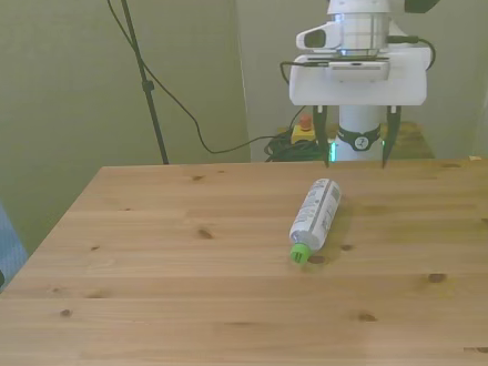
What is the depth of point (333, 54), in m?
0.613
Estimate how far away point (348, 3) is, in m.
0.572
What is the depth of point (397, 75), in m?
0.618
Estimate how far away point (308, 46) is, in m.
0.606
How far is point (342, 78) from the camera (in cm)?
62.9
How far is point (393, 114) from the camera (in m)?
0.643
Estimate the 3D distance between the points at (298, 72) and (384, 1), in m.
0.148
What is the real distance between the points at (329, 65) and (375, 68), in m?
0.065
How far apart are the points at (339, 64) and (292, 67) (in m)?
0.069
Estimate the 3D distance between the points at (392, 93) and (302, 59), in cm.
13.8
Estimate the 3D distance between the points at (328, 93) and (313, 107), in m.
0.033
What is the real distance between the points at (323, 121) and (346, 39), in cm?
12.7
